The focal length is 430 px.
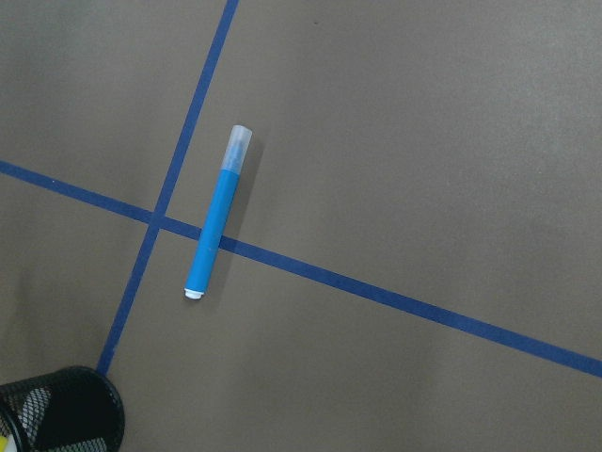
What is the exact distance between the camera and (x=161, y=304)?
13.03 inches

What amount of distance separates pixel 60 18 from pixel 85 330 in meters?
0.277

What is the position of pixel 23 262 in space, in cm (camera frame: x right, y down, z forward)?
(-23.0, 3.1, 35.8)

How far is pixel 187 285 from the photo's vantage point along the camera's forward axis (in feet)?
1.035

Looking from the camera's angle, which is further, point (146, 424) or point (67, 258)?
point (67, 258)

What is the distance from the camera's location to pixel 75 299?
34.5 cm

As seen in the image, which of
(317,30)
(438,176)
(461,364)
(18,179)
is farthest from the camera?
(18,179)

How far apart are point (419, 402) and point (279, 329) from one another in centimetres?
10.6

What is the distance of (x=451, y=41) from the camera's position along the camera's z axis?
0.320 meters

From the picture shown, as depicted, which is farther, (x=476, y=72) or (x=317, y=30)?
(x=317, y=30)

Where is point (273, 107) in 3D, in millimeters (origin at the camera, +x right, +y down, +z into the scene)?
(-22, -91, 338)

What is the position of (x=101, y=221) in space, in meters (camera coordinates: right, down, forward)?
(-0.162, -0.002, 0.350)

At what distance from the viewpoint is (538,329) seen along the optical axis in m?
0.281

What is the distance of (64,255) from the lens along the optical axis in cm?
35.2

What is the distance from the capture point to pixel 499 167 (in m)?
0.301

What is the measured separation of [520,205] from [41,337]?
37.4 centimetres

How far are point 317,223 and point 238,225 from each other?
60 millimetres

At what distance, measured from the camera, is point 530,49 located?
0.308 metres

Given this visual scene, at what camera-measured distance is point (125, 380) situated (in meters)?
0.328

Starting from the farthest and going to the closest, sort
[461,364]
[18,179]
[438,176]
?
[18,179]
[438,176]
[461,364]

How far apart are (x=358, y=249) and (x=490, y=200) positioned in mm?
96

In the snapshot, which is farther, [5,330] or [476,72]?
[5,330]

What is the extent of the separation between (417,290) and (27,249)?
31.4cm
